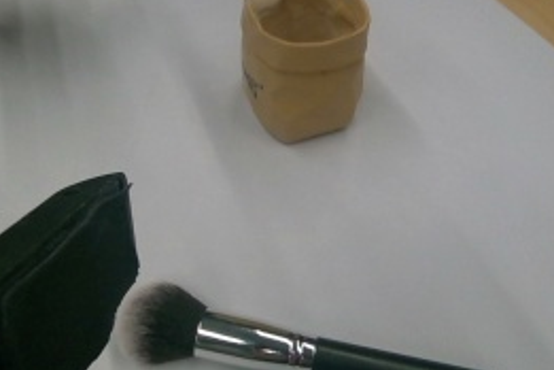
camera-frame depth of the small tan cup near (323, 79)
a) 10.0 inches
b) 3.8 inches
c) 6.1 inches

a

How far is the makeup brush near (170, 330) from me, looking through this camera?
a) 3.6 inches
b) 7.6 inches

b

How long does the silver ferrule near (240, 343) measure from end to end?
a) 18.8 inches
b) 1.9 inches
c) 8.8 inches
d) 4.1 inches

b

